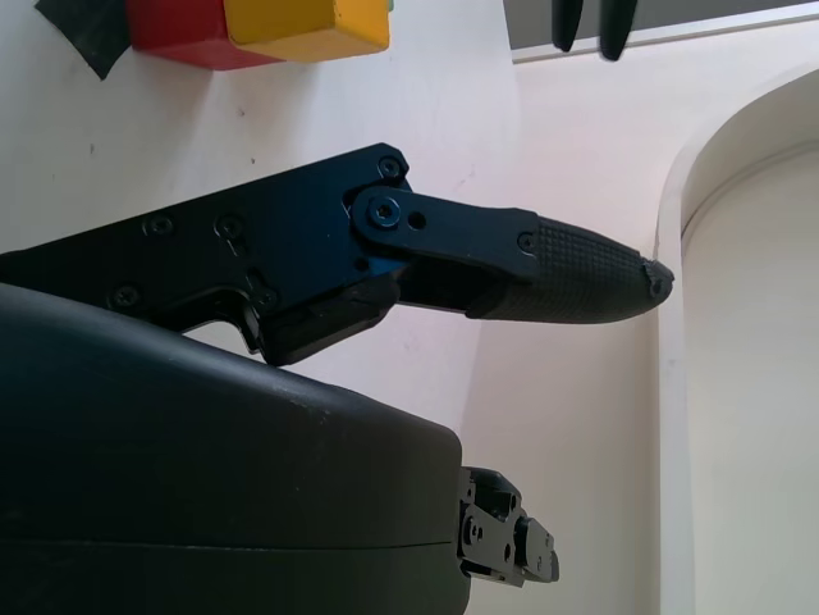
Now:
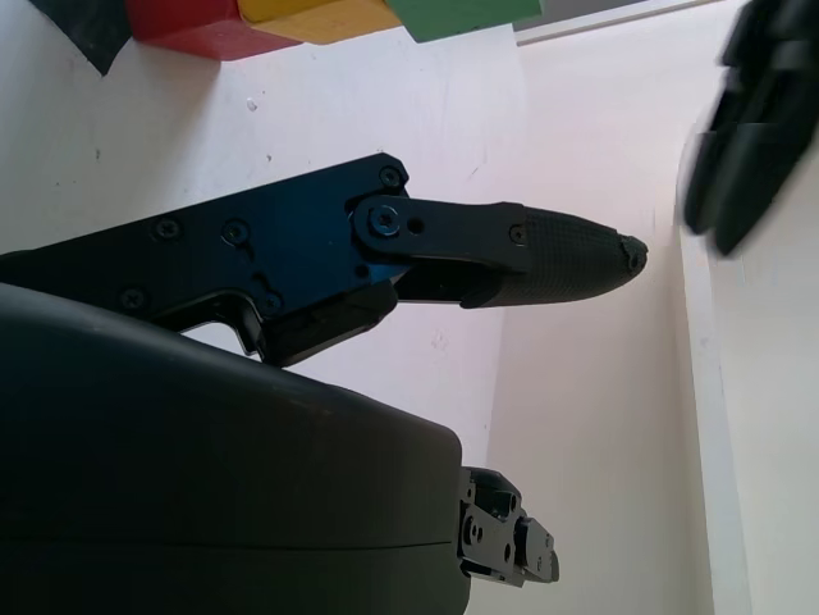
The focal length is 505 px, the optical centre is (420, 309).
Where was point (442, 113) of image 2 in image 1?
[430, 128]
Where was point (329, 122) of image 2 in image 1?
[316, 131]
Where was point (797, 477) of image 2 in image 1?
[754, 497]
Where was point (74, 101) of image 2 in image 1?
[74, 102]
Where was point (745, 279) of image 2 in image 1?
[718, 305]
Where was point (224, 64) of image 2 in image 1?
[216, 74]
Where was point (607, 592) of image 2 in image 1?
[565, 599]
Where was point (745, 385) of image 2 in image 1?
[711, 406]
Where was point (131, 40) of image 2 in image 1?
[130, 48]
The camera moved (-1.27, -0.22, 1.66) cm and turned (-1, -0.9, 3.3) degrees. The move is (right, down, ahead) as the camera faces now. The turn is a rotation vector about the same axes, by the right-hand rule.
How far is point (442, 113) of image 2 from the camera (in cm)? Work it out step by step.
Same point in image 1: (430, 128)
Lens distortion: small
With the camera's turn undone = (430, 128) rotated by (1, 0.9, -3.3) degrees = (427, 117)
Parallax in x = 427 - 442 = -15 px
Pixels from centre = 427 - 420 = 7 px
Depth = (focal length × move right - pixels from centre × move ahead) / parallax = (505 × (-1.27) - 7 × 1.66) / (-15) = (-641.35 - 11.62) / (-15) = -652.97 / (-15) = 43.5 cm
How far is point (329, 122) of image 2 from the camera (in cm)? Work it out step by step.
Same point in image 1: (316, 131)
Lens distortion: small
With the camera's turn undone = (316, 131) rotated by (1, 0.9, -3.3) degrees = (313, 128)
Parallax in x = 313 - 329 = -16 px
Pixels from centre = 313 - 420 = -107 px
Depth = (focal length × move right - pixels from centre × move ahead) / parallax = (505 × (-1.27) - (-107) × 1.66) / (-16) = (-641.35 - (-177.62)) / (-16) = -463.73 / (-16) = 29.0 cm
